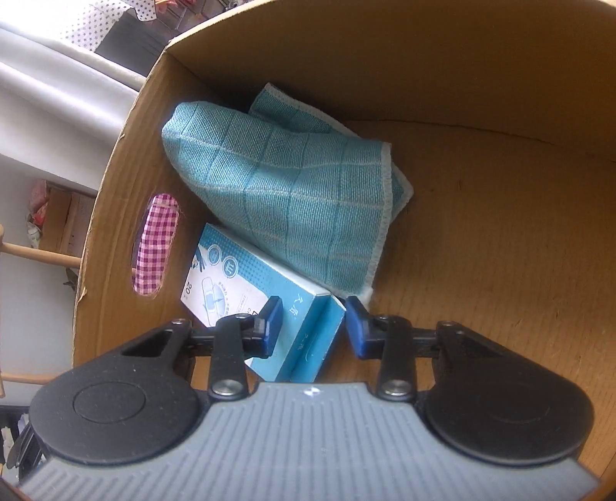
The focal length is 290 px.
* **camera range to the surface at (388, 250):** 17.4 cm.
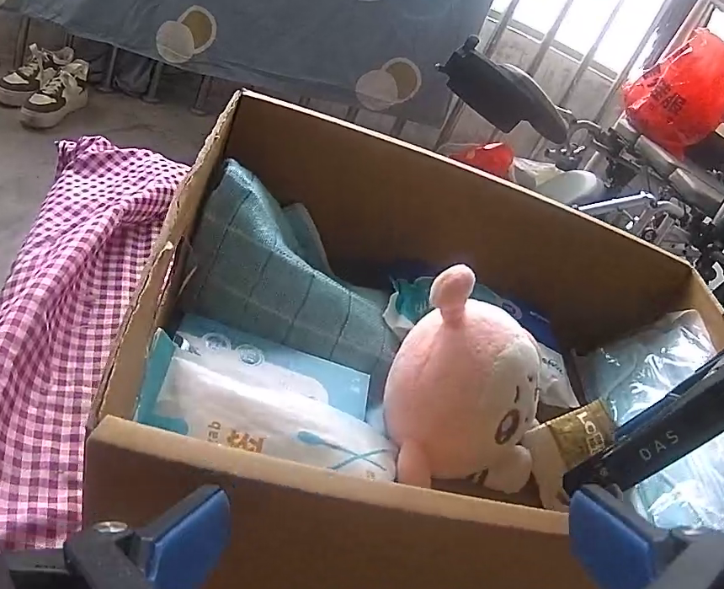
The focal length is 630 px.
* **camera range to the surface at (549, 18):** 169.9 cm.
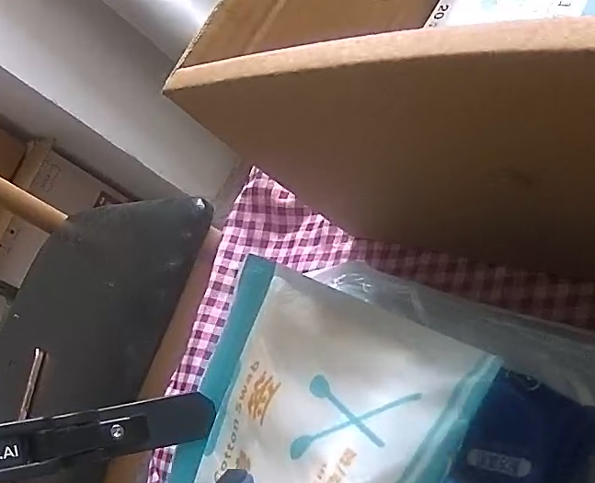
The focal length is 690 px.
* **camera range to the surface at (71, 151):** 149.1 cm.
